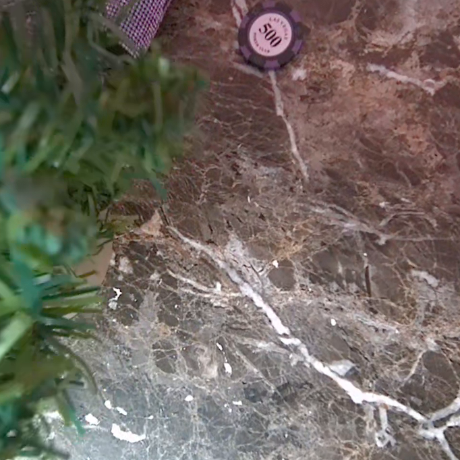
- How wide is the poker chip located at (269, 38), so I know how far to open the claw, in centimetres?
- The poker chip located at (269, 38): about 3.9 centimetres.
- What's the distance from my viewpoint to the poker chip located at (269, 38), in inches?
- 11.1 inches from the camera.
